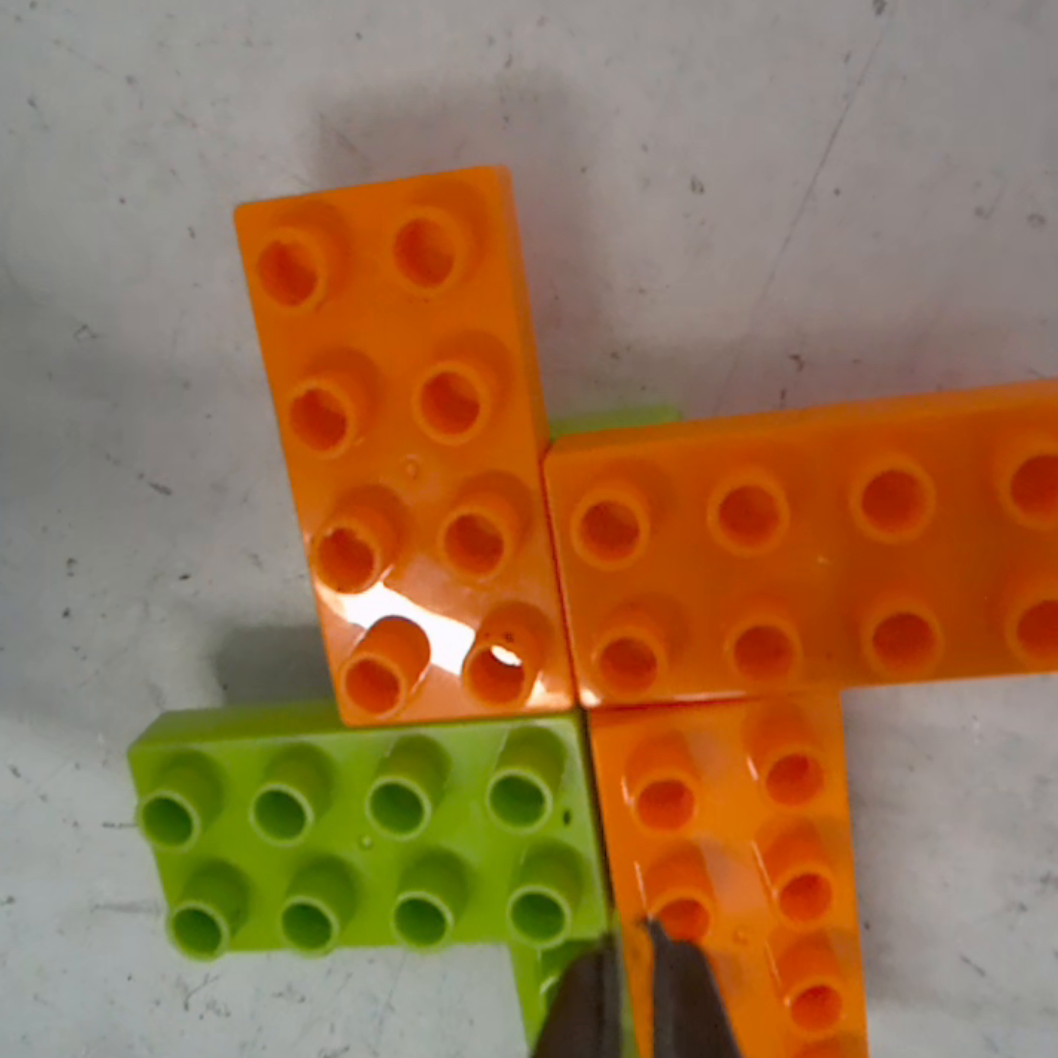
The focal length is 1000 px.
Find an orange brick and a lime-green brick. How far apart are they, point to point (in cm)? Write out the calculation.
Orange brick: at (387, 278), depth ≈ 11.5 cm
Lime-green brick: at (327, 835), depth ≈ 13.6 cm
Gap in the image plane ≈ 6.9 cm
Depth gap = 13.6 - 11.5 = 2.1 cm
Total distance = √(gap in the image plane² + depth gap²) = √(6.9² + 2.1²) = 7.2 cm
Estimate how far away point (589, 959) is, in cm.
9.0
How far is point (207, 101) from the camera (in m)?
0.132
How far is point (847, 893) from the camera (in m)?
0.132
